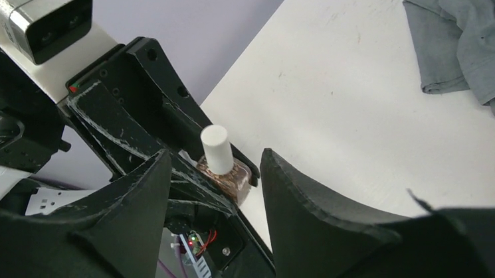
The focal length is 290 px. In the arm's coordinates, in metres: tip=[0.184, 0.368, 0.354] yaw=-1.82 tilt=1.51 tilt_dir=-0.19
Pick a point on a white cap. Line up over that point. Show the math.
White cap: at (217, 148)
Spot straight below the gripper: (390, 250)
Offset right in the image ≈ -0.003 m
Offset up in the image ≈ 0.008 m
Image right, in the arm's axes = (cos(yaw), sin(yaw)) = (cos(-1.82), sin(-1.82)) = (-0.247, -0.969)
Image up, in the arm's axes = (-sin(yaw), cos(yaw)) = (0.969, -0.247)
Move = offset right · image right + offset up · image up = -0.003 · (-0.247, -0.969) + 0.008 · (0.969, -0.247) = (0.008, 0.001) m
Target = tip + move = (0.184, 0.368) + (0.008, 0.001) = (0.192, 0.369) m
Distance to move = √(0.008² + 0.001²) = 0.008 m
Lined up before moving (within 0.02 m)? 0.008 < 0.02, so yes
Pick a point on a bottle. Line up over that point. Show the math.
Bottle: at (225, 170)
Spot straight below the gripper: (390, 250)
Offset right in the image ≈ -0.014 m
Offset up in the image ≈ 0.005 m
Image right, in the arm's axes = (cos(yaw), sin(yaw)) = (cos(-1.82), sin(-1.82)) = (-0.247, -0.969)
Image up, in the arm's axes = (-sin(yaw), cos(yaw)) = (0.969, -0.247)
Move = offset right · image right + offset up · image up = -0.014 · (-0.247, -0.969) + 0.005 · (0.969, -0.247) = (0.008, 0.012) m
Target = tip + move = (0.184, 0.368) + (0.008, 0.012) = (0.192, 0.380) m
Distance to move = √(0.008² + 0.012²) = 0.014 m
Lined up before moving (within 0.02 m)? 0.014 < 0.02, so yes
